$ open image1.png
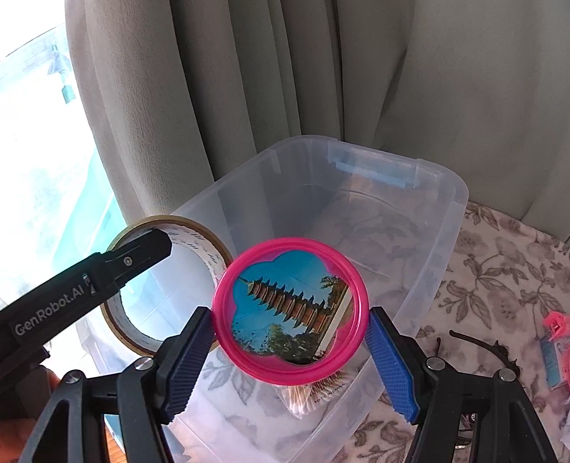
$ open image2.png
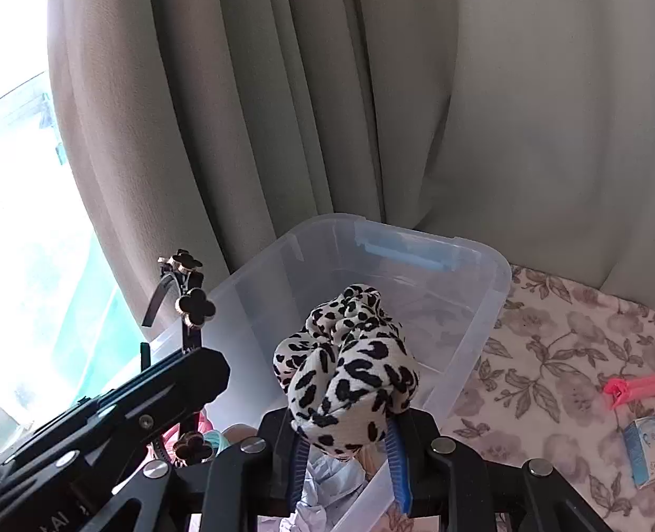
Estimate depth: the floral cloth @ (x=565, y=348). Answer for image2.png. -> 30.8 cm
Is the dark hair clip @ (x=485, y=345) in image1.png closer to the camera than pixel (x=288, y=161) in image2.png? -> Yes
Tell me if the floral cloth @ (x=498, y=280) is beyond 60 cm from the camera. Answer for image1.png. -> No
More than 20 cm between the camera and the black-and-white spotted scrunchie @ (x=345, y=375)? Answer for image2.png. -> No
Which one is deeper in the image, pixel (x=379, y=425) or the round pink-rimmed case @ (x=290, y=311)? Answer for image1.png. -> Pixel (x=379, y=425)
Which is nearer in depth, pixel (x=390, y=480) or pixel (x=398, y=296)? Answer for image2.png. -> Pixel (x=390, y=480)
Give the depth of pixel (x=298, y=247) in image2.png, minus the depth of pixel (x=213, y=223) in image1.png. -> 6.9 cm
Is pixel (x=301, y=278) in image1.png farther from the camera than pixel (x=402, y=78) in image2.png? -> No
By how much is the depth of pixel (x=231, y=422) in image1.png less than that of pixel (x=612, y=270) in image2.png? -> 9.5 cm
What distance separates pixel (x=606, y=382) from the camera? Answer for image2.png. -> 25.2 cm
